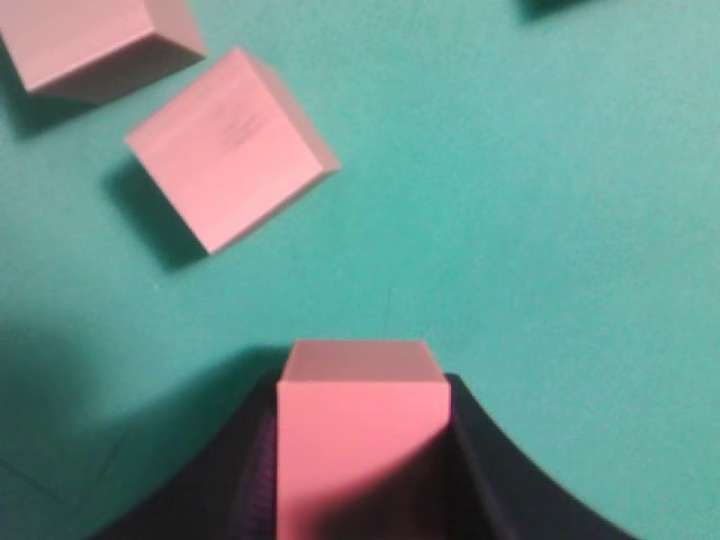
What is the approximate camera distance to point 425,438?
97 millimetres

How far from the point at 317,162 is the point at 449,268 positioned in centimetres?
5.0

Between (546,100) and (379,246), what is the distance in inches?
2.12

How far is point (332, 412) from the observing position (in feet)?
0.321

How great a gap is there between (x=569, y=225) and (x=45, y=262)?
0.457 feet

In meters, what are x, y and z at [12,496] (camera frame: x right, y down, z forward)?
(-0.105, 0.074, 0.167)

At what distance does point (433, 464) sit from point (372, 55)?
0.093m

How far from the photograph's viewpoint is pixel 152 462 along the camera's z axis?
161 millimetres

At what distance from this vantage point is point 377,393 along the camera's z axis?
0.321ft

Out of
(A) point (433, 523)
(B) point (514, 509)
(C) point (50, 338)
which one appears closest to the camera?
(B) point (514, 509)

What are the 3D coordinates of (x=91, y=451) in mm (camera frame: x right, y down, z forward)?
(-79, 59, 162)

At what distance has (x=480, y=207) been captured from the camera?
13.9 cm

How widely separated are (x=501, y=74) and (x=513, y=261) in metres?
0.046

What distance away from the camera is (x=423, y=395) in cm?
9.8

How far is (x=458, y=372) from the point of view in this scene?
0.148m

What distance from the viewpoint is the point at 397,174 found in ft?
0.459

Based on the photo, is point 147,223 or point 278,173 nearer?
point 278,173

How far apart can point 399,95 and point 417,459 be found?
8.4cm

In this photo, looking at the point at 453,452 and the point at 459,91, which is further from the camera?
the point at 459,91

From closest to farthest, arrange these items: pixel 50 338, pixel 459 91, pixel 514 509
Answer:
1. pixel 514 509
2. pixel 459 91
3. pixel 50 338

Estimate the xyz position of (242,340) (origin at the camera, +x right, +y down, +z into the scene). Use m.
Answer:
(-0.033, 0.025, 0.151)

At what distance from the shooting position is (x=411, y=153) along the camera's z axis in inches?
5.45
